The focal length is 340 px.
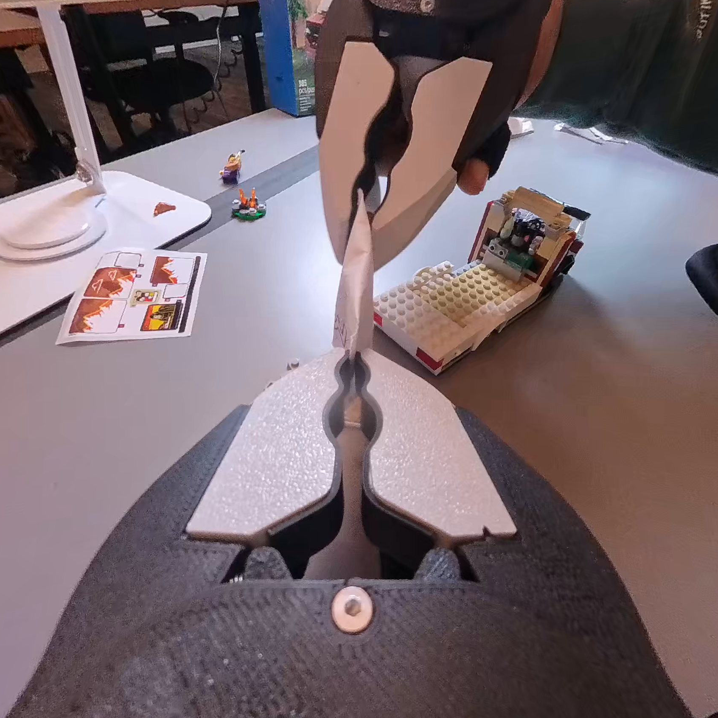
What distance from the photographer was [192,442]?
0.591 ft

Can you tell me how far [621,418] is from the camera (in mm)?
207

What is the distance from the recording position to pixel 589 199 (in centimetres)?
40.3

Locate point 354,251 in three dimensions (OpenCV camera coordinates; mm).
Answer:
(-3, -43, 141)

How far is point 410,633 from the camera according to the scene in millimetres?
45

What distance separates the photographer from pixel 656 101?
22.6 cm

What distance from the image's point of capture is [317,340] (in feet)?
0.769

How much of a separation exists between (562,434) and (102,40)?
6.561 feet

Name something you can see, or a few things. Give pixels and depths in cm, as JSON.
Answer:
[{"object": "small campfire build", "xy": [248, 206], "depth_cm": 33.7}, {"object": "blue box", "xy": [287, 47], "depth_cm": 48.3}, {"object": "small white paper bag", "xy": [355, 285], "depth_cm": 13.4}, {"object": "sticker sheet", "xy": [132, 294], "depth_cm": 25.2}, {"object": "minifigure", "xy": [231, 169], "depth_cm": 37.3}]

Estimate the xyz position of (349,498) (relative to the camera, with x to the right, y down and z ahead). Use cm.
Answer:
(-0.6, 7.0, 16.6)

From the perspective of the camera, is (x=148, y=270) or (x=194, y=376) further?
(x=148, y=270)

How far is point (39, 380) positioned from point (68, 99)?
23.5 centimetres

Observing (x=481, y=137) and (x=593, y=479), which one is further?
(x=593, y=479)

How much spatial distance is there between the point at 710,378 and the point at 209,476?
31.1 cm

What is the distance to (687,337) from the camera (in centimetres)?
25.8

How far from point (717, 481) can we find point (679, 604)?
78mm

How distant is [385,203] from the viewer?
0.154m

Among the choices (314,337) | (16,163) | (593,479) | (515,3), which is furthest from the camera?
(16,163)
